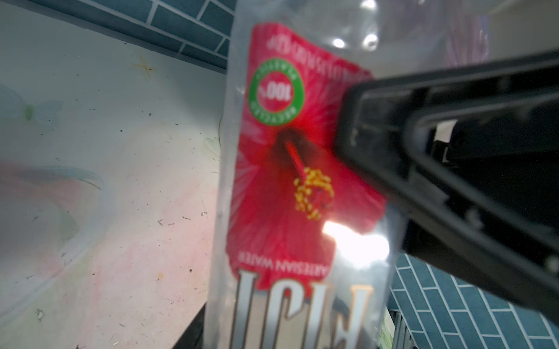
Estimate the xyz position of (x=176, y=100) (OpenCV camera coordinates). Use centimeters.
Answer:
(-15.9, -10.5, 31.7)

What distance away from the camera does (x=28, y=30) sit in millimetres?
215

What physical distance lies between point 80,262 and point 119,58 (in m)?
0.243

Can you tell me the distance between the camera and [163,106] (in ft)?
0.970

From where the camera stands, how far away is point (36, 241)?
0.156 meters

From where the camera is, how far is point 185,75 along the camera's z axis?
1.144 ft

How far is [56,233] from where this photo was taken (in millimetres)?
167

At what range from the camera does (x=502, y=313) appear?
1.623 feet

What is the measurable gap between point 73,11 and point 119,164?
207 millimetres

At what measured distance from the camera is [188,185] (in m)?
0.274

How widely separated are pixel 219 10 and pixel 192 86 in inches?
4.77

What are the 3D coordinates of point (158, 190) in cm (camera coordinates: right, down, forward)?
(-14.8, 1.9, 24.3)

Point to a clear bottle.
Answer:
[289, 181]

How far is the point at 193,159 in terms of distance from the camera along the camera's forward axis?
0.298 m

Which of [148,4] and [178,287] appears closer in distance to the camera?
[178,287]

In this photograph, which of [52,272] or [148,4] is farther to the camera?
[148,4]

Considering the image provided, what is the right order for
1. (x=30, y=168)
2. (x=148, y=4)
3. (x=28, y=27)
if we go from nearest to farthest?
(x=30, y=168) → (x=28, y=27) → (x=148, y=4)

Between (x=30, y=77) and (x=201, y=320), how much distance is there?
11.25 inches
